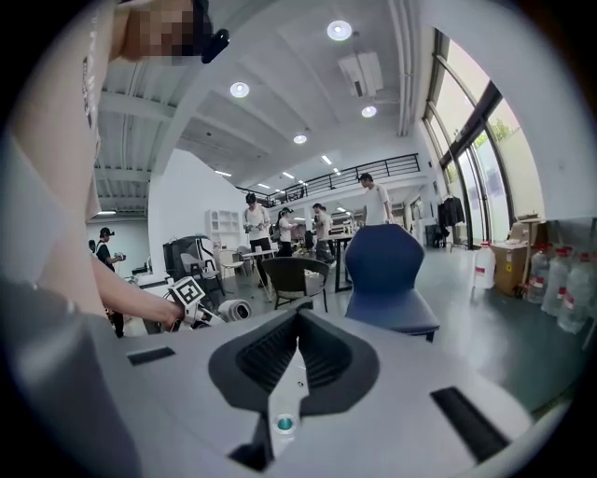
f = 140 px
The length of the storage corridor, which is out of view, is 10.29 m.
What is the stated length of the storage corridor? 10.29 m
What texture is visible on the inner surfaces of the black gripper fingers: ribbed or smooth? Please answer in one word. Ribbed
Please tell me the depth of the spot at (326, 163) as seen from the camera. In metres, please. about 7.26 metres
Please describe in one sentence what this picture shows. A fisheye view shows a large indoor space with several people standing in the background, chairs in the middle, tall windows on the right, and a person's arm reaching in from the left.
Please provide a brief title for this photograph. Gripper View of a Busy Workspace
